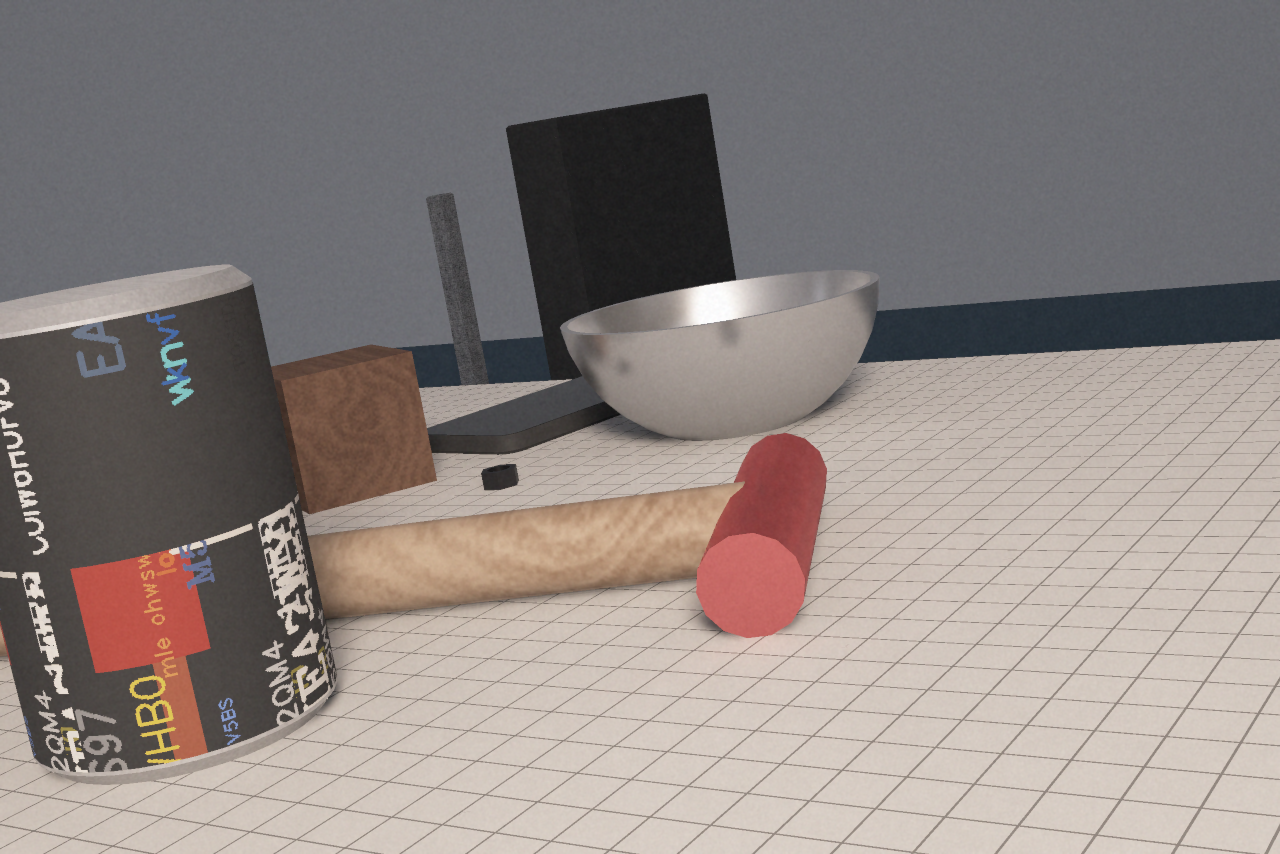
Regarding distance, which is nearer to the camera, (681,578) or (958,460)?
(681,578)

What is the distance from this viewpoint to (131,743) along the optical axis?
0.361m

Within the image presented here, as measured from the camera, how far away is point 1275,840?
257 millimetres

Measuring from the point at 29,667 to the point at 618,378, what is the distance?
0.286 meters

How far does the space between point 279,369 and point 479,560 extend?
0.231 metres

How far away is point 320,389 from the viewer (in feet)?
2.028

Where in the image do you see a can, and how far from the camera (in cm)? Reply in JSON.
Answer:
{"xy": [152, 530], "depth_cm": 35.4}

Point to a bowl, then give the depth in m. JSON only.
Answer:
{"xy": [727, 356], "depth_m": 0.588}

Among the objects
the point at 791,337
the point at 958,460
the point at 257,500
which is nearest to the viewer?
the point at 257,500

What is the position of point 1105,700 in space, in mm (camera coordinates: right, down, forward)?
(93, 55, 322)

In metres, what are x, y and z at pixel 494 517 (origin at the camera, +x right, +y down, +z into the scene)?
(-0.041, 0.026, 0.454)

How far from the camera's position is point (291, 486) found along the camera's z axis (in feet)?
1.269

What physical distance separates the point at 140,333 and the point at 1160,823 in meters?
0.228

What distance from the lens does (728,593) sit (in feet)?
1.289

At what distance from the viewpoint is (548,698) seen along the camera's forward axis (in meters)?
0.377

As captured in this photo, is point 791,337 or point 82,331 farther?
point 791,337

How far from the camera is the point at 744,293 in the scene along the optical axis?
705 mm

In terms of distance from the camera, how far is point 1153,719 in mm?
309

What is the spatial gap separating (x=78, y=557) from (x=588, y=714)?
0.386 ft
